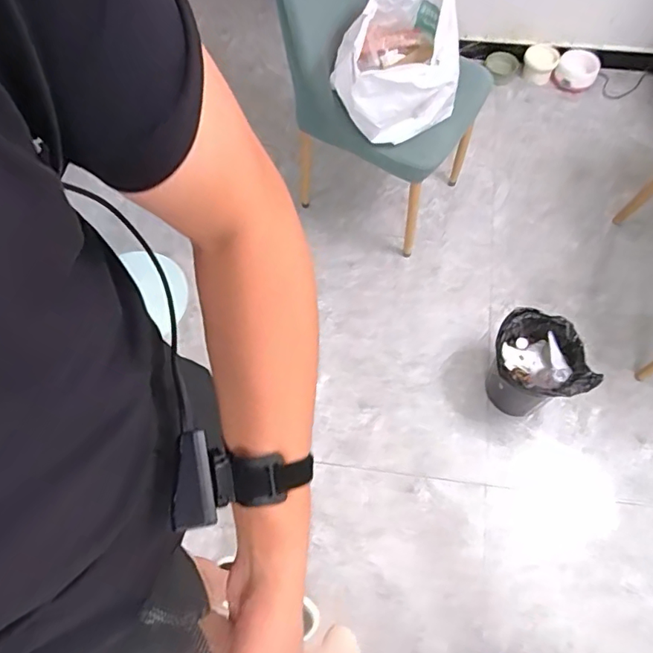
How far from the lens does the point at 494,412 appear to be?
1.499 meters

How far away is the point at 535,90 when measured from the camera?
1904 mm

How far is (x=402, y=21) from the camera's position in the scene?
1.326 metres

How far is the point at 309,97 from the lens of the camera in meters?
1.413

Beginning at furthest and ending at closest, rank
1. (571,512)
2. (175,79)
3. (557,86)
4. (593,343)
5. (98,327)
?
(557,86) > (593,343) > (571,512) > (98,327) > (175,79)

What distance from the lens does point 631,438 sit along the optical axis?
1.455 meters

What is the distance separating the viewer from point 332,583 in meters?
1.321

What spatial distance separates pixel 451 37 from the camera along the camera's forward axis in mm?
1198

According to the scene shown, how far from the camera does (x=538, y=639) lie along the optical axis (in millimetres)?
1259

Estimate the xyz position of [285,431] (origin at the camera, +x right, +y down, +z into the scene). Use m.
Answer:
(-0.028, 0.074, 0.364)

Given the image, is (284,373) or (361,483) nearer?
(284,373)

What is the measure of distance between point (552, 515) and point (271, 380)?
1329 mm

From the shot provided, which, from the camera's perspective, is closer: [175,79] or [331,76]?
[175,79]

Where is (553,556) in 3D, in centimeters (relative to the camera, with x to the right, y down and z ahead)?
(61.5, 62.3, 134.6)

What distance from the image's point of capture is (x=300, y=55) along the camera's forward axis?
135.4 cm

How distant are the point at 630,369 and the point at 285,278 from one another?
151.8cm

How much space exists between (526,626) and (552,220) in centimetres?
120.4

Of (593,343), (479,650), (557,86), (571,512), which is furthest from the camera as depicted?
(557,86)

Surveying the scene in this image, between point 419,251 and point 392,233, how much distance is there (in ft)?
0.359

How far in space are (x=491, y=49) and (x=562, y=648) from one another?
6.497ft

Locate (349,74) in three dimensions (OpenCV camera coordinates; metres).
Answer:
(0.058, -0.606, 1.261)

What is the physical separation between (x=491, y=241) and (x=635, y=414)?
2.290 ft

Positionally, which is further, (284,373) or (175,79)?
(284,373)
